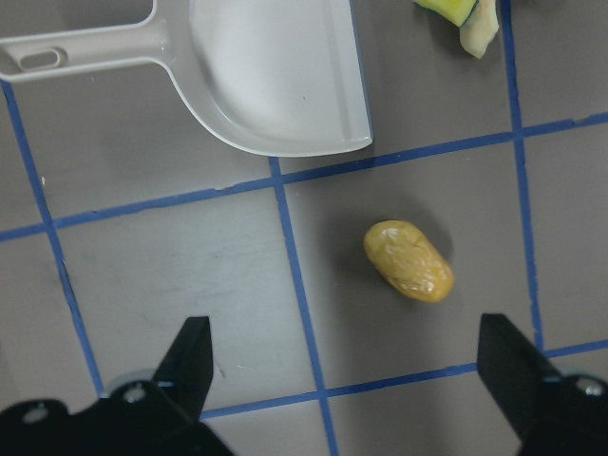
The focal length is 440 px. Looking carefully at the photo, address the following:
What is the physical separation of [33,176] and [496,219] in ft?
1.557

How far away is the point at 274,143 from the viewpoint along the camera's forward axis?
0.428m

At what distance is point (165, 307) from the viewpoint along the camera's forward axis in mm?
458

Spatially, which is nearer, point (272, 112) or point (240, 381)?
point (272, 112)

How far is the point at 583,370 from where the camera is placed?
45.3cm

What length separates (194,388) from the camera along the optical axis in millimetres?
118

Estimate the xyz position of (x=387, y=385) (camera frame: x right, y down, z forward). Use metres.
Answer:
(0.083, 0.166, 0.461)

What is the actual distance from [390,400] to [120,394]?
16.18 inches

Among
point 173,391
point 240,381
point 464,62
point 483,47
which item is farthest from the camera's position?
point 240,381

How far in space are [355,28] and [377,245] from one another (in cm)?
21.1

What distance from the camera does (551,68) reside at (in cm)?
43.1

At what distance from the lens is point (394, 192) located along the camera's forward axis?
1.454 ft

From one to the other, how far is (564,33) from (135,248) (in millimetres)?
480

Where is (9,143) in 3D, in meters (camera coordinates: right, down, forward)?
(-0.307, -0.085, 0.449)

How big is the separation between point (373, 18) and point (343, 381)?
1.206 feet

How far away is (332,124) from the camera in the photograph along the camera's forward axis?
0.430m

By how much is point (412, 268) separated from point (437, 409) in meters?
0.172

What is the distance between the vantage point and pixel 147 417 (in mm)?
91

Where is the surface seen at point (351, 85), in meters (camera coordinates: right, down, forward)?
(0.042, -0.138, 0.426)

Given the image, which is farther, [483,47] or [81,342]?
[81,342]

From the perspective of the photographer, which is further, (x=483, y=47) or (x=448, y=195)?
(x=448, y=195)

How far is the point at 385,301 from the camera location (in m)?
0.452

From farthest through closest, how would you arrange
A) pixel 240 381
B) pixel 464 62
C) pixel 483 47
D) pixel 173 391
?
pixel 240 381
pixel 464 62
pixel 483 47
pixel 173 391
